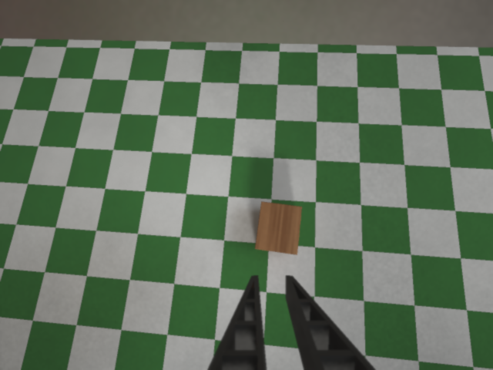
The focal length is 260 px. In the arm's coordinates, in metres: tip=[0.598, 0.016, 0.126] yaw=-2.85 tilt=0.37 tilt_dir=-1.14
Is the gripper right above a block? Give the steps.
Block: at (279, 228)
Where the gripper would land: (266, 267)
Gap right in the picture: about 0.009 m
Gap up in the picture: about 0.031 m
Picture right, in the arm's axes = (cos(yaw), sin(yaw)) = (cos(-2.85), sin(-2.85)) = (-0.958, -0.287)
Picture up, in the arm's axes = (-sin(yaw), cos(yaw)) = (0.287, -0.958)
Move = gap right * picture right + gap up * picture up = 0.009 * (-0.958, -0.287) + 0.031 * (0.287, -0.958) = (0.000, -0.032) m
New position = tip + move = (0.598, 0.016) + (0.000, -0.032) = (0.598, -0.016) m
Length of the move = sqrt(0.000^2 + (-0.032)^2) = 0.032 m
Lined up (within 0.02 m)? 0.032 >= 0.02, so no
